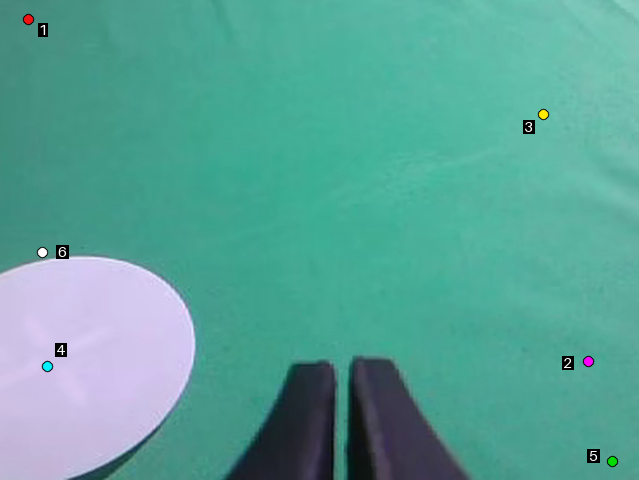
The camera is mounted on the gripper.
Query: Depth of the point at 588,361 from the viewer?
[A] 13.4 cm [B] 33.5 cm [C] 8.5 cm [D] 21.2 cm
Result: B
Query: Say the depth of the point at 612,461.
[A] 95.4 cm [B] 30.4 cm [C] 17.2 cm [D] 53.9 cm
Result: B
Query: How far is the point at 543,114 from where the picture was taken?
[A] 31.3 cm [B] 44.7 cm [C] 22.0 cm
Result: B
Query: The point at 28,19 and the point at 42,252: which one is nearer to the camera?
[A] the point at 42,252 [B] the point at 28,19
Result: A
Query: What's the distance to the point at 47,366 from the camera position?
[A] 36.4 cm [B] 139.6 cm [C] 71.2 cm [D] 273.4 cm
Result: A
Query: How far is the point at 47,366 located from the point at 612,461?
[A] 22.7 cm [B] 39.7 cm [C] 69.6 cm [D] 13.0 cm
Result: A
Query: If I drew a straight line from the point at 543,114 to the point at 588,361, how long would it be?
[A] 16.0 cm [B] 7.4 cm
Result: A
